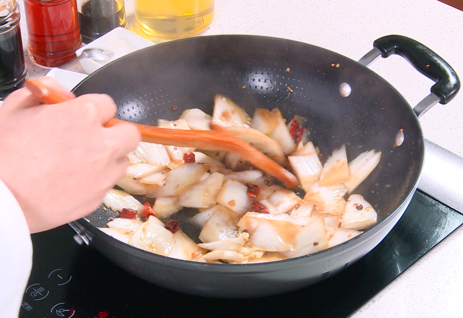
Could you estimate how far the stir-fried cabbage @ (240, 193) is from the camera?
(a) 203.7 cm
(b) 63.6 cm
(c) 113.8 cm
b
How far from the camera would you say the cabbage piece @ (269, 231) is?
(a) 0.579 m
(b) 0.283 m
a
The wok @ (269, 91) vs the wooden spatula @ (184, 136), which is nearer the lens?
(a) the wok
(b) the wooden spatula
b
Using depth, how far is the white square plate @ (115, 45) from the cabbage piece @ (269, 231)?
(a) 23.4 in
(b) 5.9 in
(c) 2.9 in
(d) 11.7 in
d
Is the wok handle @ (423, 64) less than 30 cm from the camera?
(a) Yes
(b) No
b
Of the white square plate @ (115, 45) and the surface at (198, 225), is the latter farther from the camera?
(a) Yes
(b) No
b
